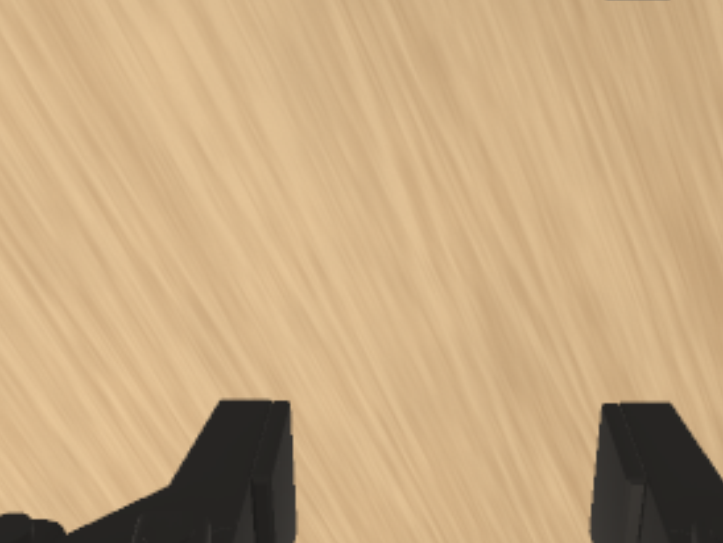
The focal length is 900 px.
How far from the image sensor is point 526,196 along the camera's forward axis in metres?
0.251

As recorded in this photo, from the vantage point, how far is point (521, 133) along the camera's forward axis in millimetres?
244

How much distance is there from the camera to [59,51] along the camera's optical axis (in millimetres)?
242

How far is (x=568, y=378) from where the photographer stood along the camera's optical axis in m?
0.276

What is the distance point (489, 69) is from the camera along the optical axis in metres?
0.237

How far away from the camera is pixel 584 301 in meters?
0.264

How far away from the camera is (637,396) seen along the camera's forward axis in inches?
10.91

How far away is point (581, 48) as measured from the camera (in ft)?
0.763

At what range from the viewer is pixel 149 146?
252mm

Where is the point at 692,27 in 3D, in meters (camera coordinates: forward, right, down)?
(0.228, 0.088, -0.065)

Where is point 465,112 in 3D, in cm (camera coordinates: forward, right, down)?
(24.2, 2.9, -4.4)
